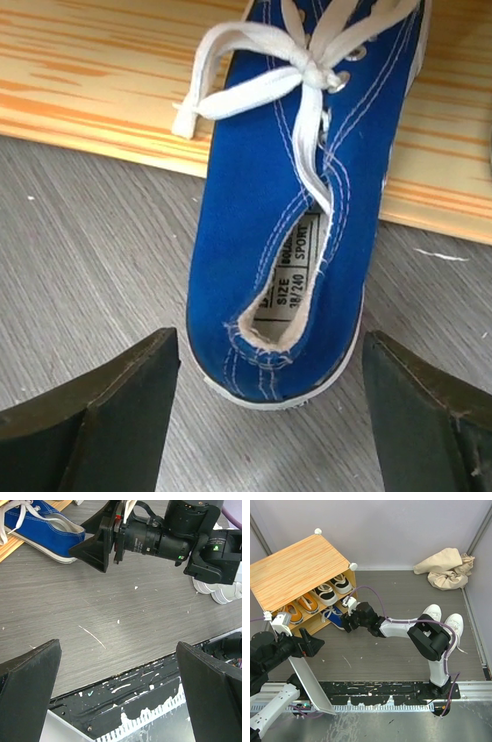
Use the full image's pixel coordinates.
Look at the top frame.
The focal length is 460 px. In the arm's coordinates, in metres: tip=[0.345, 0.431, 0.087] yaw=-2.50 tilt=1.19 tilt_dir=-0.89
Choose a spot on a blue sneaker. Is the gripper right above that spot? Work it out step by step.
Blue sneaker: pixel (287, 222)
Spot straight below the gripper: (268, 339)
Gap right in the picture: about 0.007 m
Gap up in the picture: about 0.042 m
Picture right, in the arm's axes = (cos(yaw), sin(yaw)) = (cos(-2.50), sin(-2.50)) = (-0.801, -0.598)
Picture up, in the arm's axes = (-sin(yaw), cos(yaw)) = (0.598, -0.801)
Move = gap right * picture right + gap up * picture up = 0.007 * (-0.801, -0.598) + 0.042 * (0.598, -0.801) = (0.020, -0.038) m
Target = tip + move = (0.345, 0.431) + (0.020, -0.038) = (0.365, 0.393) m
Distance to move = sqrt(0.020^2 + (-0.038)^2) = 0.043 m
Lined up (within 0.02 m)? 0.043 >= 0.02, so no
